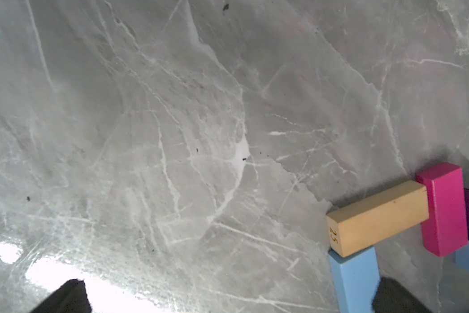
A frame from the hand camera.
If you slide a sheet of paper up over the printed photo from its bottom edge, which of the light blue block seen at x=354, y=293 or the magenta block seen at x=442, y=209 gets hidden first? the light blue block
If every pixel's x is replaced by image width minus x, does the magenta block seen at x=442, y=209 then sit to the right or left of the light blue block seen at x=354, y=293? left
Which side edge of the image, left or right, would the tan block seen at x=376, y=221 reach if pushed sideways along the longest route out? left
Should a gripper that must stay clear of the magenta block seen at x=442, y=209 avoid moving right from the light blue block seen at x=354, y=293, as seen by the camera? yes
